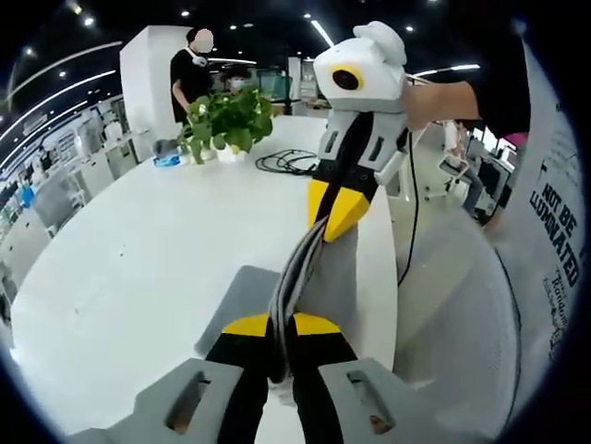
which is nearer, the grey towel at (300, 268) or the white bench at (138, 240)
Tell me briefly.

The nearer one is the grey towel.

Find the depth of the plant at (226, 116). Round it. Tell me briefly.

Roughly 55 cm.

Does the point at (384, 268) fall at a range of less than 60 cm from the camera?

Yep

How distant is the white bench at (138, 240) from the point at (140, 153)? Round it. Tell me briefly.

Best guess: 322 cm.

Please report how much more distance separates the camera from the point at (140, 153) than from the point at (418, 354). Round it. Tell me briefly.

Something like 223 cm.

